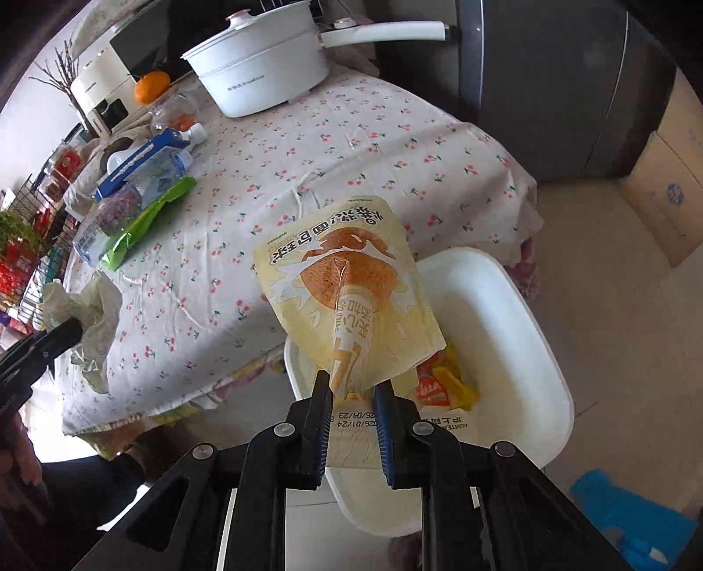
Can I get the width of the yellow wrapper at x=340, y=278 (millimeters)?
71 millimeters.
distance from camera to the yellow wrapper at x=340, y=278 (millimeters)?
120 millimeters.
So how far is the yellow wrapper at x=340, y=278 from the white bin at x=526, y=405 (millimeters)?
266 millimeters.
